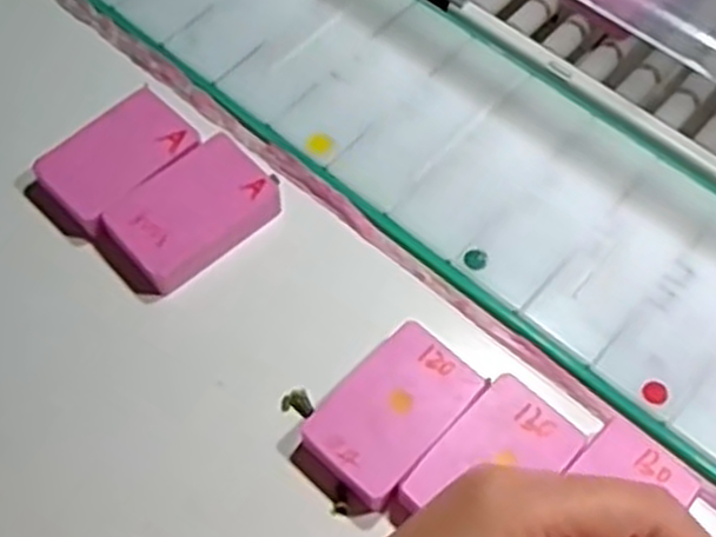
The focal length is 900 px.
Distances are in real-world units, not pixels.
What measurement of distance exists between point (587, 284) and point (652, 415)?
0.210 ft

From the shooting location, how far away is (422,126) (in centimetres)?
44.1

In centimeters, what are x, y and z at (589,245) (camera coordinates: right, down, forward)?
(10.5, -1.0, 41.0)

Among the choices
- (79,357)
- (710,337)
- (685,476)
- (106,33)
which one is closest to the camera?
(685,476)

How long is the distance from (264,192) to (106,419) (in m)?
0.313

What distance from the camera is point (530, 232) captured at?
1.355ft

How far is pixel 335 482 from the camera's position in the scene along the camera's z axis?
1.189 feet

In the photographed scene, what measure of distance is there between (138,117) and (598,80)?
234 mm

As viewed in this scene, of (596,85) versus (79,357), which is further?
(79,357)

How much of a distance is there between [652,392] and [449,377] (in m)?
0.086

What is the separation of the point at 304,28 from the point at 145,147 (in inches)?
4.36

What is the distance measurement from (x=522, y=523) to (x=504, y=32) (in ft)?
1.015

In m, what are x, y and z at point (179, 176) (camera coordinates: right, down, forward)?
(-0.082, -0.042, 0.416)

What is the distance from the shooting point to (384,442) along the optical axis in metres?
0.353

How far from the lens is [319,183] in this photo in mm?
428

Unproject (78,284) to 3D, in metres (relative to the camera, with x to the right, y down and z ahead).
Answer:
(-0.187, 0.011, 0.602)

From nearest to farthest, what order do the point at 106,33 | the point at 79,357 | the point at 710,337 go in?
the point at 710,337, the point at 106,33, the point at 79,357

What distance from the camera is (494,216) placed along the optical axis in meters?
0.417

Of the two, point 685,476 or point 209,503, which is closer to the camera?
point 685,476

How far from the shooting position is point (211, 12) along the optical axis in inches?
18.65

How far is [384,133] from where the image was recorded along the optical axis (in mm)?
440

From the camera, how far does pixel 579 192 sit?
1.390 ft
